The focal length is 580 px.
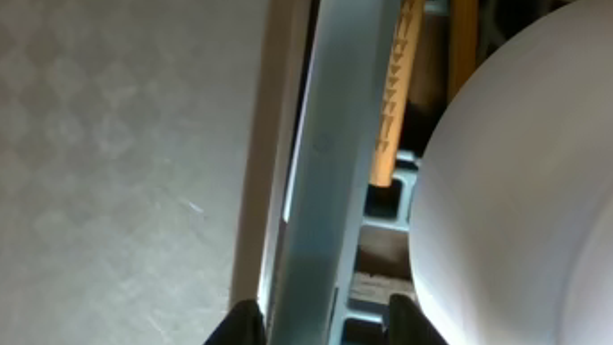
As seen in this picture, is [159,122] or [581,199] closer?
[581,199]

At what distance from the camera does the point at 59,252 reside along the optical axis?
0.679 feet

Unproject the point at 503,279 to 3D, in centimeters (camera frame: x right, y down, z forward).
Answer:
(3.5, 1.9, 10.3)

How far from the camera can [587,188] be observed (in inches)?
3.80

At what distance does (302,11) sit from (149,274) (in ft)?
0.343

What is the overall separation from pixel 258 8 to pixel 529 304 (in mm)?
125

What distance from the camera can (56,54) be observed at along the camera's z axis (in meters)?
0.193

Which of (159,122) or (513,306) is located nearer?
(513,306)

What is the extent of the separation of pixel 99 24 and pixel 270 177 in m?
0.076

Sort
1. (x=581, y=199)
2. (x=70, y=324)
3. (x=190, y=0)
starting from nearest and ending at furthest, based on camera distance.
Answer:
(x=581, y=199)
(x=190, y=0)
(x=70, y=324)

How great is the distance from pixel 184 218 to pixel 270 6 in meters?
0.077

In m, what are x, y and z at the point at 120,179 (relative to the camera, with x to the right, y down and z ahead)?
(-0.064, 0.002, 0.200)

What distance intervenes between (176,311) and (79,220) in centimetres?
4.6

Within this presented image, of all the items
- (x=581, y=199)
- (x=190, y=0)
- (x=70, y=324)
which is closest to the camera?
(x=581, y=199)

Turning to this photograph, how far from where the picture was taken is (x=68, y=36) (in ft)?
0.628

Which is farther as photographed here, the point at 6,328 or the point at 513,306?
the point at 6,328

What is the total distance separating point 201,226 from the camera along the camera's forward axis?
200 mm

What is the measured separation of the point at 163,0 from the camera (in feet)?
0.611

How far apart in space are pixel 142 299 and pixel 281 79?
92mm

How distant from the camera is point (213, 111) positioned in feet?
0.630

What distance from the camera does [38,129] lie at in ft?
0.651

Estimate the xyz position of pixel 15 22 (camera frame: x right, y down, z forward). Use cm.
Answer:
(-9.8, -5.0, 19.2)

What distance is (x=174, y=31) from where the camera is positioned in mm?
188
